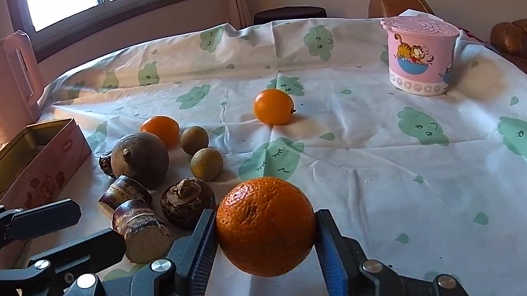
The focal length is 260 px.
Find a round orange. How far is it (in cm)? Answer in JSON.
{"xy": [264, 216], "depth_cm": 10.0}
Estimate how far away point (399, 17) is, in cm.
28.4
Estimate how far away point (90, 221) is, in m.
0.177
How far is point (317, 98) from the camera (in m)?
0.287
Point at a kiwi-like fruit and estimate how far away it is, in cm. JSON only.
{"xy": [139, 157], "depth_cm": 17.9}
